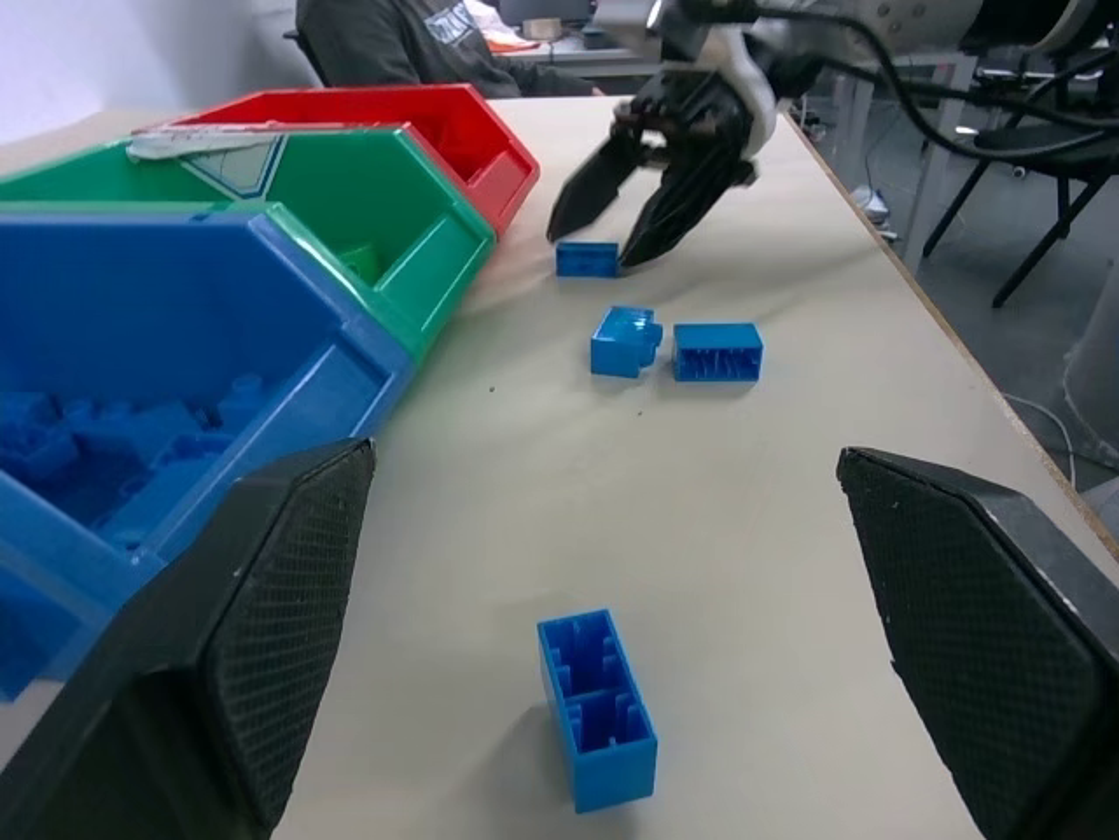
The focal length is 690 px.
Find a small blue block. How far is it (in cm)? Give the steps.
Pixel: (712, 350)
Edges: (674, 352), (761, 352)
Apparent size = 761 - 674 = 87 px
Physical size: about 3.4 cm
Distance = focal length * physical size / apparent size = 690 * 3.4 / 87 = 27.0 cm
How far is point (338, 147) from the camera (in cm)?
31.1
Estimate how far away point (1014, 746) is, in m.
0.07
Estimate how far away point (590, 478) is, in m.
0.23
